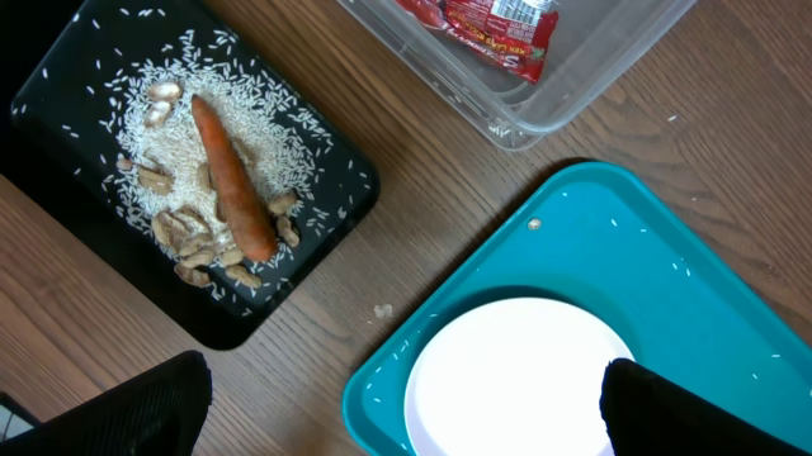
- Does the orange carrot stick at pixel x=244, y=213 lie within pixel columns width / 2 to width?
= no
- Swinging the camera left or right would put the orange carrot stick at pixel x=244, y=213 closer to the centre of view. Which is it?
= left
